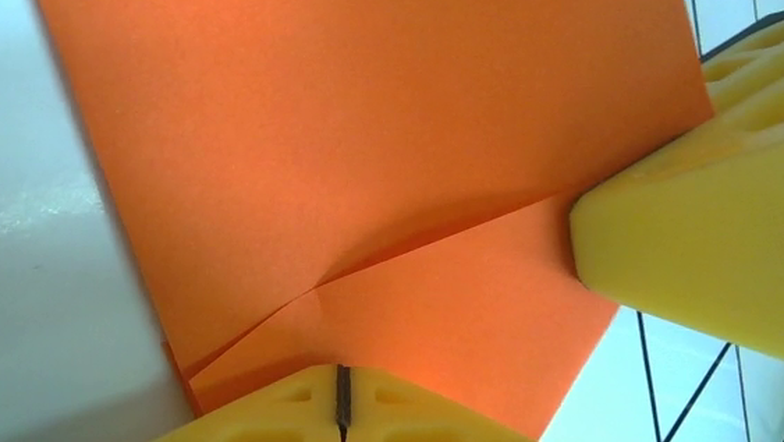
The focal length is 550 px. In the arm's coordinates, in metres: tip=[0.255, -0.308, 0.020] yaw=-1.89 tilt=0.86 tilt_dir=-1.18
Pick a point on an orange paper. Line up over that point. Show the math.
Orange paper: at (336, 62)
Where the gripper would land: (302, 380)
Gap right in the picture: about -0.004 m
Gap up in the picture: about 0.057 m
Picture right, in the arm's axes = (cos(yaw), sin(yaw)) = (cos(-1.89), sin(-1.89)) = (-0.314, -0.949)
Picture up, in the arm's axes = (-sin(yaw), cos(yaw)) = (0.949, -0.314)
Move = gap right * picture right + gap up * picture up = -0.004 * (-0.314, -0.949) + 0.057 * (0.949, -0.314) = (0.055, -0.014) m
Target = tip + move = (0.255, -0.308) + (0.055, -0.014) = (0.310, -0.322) m
Length of the move = sqrt(0.055^2 + (-0.014)^2) = 0.057 m
Lined up before the move (within 0.02 m)? 0.057 >= 0.02, so no
